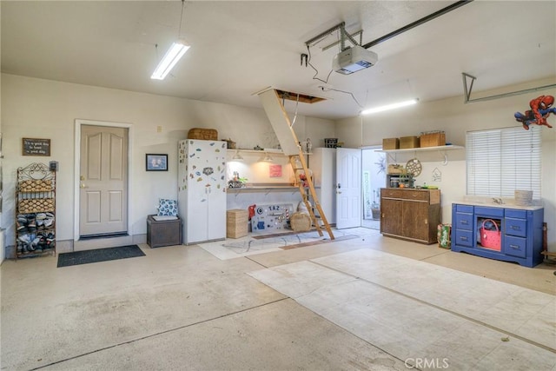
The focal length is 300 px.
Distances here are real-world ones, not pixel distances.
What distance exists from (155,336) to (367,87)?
5163 mm

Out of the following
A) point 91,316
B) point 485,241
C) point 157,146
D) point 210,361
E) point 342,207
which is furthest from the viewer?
point 342,207

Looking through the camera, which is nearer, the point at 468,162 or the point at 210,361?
the point at 210,361

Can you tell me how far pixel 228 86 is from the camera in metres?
5.67

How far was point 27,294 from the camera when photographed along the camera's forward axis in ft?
11.6

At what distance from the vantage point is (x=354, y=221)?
27.1 feet

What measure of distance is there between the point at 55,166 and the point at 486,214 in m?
7.55

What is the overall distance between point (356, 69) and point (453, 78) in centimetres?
262

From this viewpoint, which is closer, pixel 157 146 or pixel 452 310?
pixel 452 310

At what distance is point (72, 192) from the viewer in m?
5.54

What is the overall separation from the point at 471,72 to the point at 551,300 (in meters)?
3.39

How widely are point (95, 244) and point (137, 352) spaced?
4.01 meters

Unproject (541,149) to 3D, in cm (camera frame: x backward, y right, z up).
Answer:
(-514, 448, 62)

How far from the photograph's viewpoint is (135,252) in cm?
546

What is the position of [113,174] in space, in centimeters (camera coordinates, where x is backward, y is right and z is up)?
(-602, -327, 22)

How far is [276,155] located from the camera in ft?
26.1

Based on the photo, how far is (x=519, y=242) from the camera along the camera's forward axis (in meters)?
4.82

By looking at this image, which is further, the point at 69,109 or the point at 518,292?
the point at 69,109

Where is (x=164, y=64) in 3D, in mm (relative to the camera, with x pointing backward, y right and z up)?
(-3869, -1450, 1544)

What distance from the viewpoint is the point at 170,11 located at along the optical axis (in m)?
3.06

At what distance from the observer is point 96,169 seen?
19.2ft

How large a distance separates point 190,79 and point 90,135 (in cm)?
231

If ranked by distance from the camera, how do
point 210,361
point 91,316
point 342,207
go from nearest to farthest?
point 210,361 → point 91,316 → point 342,207
